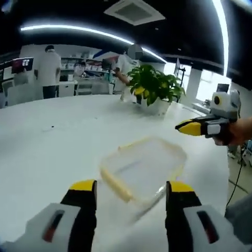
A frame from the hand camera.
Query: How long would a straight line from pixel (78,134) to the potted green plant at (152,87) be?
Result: 19.2 inches
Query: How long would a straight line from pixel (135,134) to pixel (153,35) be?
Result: 188.5 inches
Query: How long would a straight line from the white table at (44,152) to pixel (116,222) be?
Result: 10.0 inches
